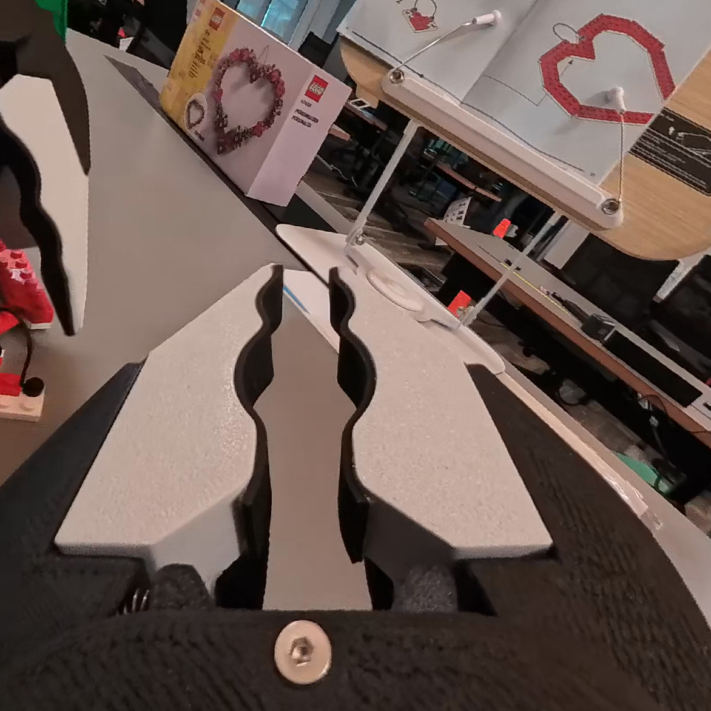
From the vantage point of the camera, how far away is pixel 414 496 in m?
0.074

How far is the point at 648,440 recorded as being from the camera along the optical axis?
1460mm

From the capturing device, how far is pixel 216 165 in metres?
0.507

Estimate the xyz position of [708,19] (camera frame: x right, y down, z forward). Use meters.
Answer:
(0.252, -0.246, 0.361)

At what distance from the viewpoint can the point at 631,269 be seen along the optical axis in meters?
2.471

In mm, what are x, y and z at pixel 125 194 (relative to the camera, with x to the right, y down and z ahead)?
(-176, -124, 343)

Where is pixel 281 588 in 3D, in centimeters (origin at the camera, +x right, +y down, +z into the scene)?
(-2.8, 8.1, 18.0)

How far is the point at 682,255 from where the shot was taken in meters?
0.380

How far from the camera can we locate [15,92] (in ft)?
0.534

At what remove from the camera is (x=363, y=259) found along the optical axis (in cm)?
49.6

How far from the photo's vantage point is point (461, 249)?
5.470 ft

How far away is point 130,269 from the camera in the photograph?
10.78 inches
